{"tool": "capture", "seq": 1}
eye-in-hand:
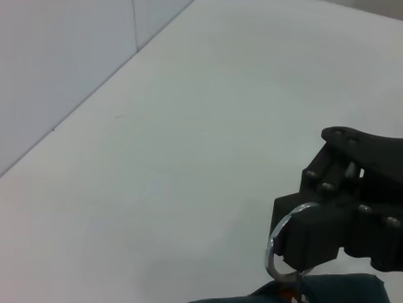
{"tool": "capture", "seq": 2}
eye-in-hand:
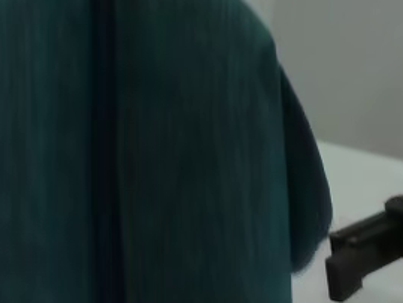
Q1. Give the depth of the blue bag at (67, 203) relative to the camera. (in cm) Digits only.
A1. 24.4

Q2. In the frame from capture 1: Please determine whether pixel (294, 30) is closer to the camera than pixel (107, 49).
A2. no

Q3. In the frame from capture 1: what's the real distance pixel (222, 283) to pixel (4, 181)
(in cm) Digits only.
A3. 22.4

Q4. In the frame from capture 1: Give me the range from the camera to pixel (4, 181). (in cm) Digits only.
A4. 51.9

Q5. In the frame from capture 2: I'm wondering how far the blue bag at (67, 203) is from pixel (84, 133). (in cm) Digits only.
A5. 2.0

